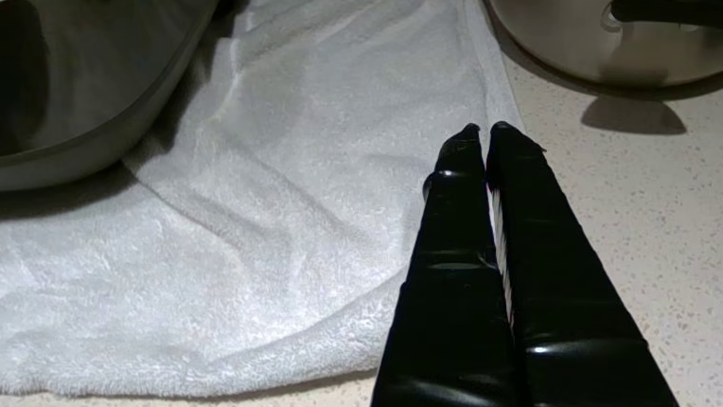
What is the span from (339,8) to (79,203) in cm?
26.2

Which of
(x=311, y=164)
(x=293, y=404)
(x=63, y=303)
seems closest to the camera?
(x=293, y=404)

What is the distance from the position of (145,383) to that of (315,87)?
0.795ft

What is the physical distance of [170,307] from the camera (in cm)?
35.5

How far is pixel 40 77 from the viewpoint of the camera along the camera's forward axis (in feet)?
1.079

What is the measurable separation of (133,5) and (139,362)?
19.8cm

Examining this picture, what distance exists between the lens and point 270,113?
453 millimetres

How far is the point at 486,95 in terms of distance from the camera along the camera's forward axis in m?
0.447

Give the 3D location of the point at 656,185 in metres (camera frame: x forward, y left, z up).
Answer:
(0.378, -0.193, 0.011)

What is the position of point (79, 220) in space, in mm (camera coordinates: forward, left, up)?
(403, 172, -10)

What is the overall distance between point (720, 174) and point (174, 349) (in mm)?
350

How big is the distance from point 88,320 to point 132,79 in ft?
0.452

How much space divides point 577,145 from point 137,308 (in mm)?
294

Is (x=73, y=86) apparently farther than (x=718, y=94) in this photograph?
No

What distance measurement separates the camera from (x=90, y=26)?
337mm

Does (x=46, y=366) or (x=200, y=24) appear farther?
(x=200, y=24)

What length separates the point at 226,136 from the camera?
1.419 ft

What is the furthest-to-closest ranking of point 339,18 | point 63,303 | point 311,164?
point 339,18 > point 311,164 > point 63,303

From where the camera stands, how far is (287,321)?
1.113 ft

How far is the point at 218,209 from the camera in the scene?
1.298 ft

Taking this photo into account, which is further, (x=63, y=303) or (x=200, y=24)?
(x=200, y=24)

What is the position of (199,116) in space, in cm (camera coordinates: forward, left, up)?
(44.3, 11.2, 6.1)

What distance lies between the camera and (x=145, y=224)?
0.394 metres
